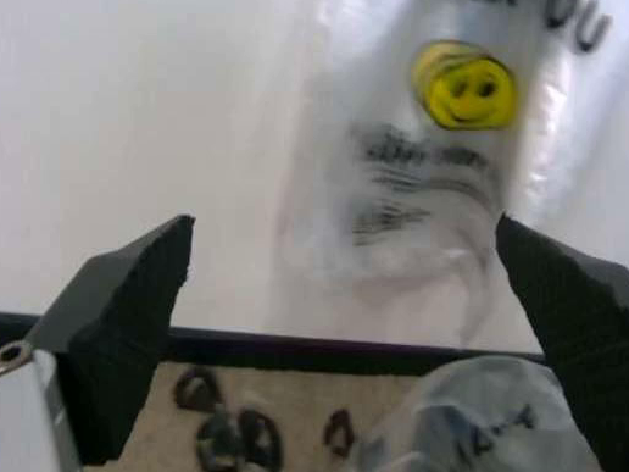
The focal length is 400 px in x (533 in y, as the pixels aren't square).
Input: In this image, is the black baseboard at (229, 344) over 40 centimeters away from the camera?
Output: Yes
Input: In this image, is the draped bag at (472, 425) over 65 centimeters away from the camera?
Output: No
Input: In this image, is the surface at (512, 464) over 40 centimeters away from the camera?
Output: No
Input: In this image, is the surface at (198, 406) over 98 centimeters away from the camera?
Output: No
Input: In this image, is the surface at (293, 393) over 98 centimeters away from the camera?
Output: No
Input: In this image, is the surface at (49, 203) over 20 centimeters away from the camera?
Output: Yes
